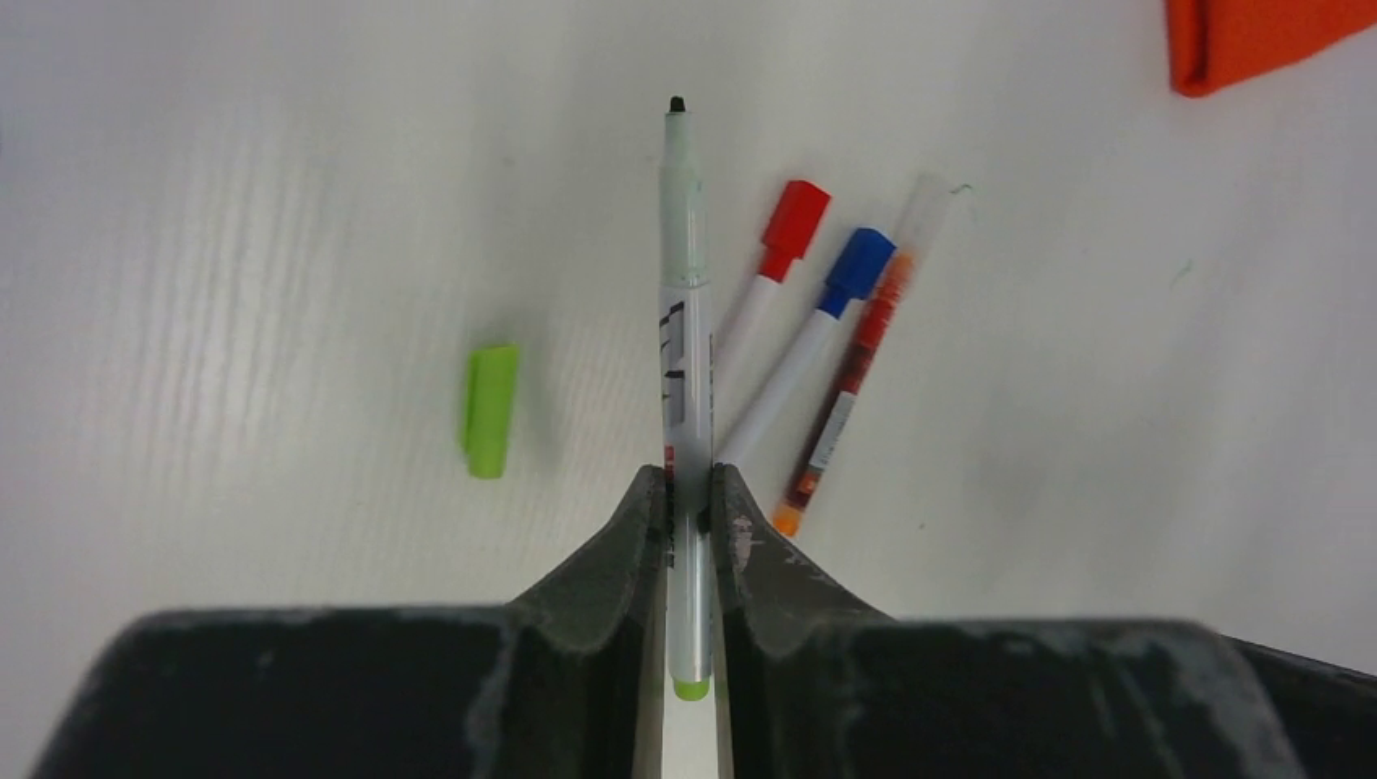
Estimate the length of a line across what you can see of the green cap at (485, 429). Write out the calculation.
True span ≈ 4.0 cm
Edges: (480, 478), (494, 345)
Span in pixels = √((494 - 480)² + (478 - 345)²) = 134 px
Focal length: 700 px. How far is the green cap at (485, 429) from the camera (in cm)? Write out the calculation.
Depth = focal length × true span / span in pixels = 700 × 4.0 / 134 = 20.9 cm
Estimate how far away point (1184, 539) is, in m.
0.36
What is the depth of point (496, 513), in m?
0.22
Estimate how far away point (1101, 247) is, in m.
0.30
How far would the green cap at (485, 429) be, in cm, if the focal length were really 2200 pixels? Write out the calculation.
Depth = focal length × true span / span in pixels = 2200 × 4.0 / 134 = 65.7 cm
